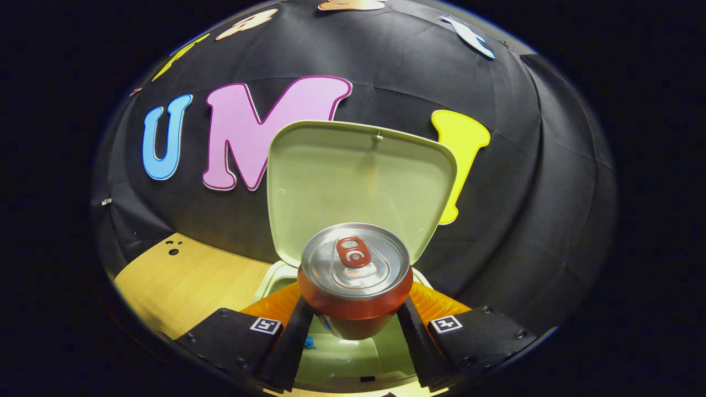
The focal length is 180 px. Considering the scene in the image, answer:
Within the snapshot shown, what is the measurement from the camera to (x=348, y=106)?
11.66 inches

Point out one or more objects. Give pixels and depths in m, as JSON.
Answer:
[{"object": "pop can", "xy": [356, 275], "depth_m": 0.085}]

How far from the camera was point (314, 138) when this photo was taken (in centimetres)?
14.1

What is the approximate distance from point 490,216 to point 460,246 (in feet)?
0.456

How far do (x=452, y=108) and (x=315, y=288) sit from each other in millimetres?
417

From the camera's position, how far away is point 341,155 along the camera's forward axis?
0.150m

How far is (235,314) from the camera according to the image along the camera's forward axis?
61 millimetres

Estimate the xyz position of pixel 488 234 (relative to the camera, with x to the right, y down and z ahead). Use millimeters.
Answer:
(429, 109, 428)

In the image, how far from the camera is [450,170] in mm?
161

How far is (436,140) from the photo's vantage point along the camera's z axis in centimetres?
31.7

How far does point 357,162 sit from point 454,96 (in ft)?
1.103

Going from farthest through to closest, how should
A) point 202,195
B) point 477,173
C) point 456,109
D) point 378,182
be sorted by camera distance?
point 202,195, point 477,173, point 456,109, point 378,182

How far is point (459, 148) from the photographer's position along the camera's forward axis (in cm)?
31.7

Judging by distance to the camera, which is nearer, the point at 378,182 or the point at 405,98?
the point at 378,182

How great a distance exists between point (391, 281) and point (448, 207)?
1.239 feet

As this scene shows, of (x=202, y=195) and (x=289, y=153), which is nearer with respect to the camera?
(x=289, y=153)

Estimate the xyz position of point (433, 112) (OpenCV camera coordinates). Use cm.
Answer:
(16.6, -21.4, 28.9)

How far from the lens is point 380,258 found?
94 mm
